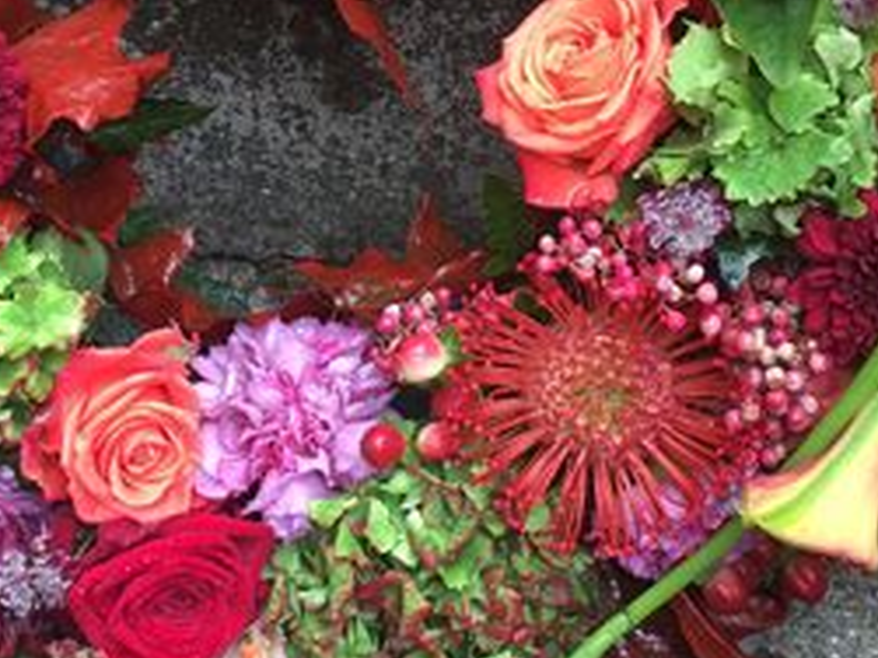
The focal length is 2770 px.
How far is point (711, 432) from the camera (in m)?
0.813
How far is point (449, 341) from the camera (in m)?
0.847
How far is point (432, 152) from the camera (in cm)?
98.2
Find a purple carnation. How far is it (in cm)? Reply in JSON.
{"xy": [288, 414], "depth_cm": 84.1}
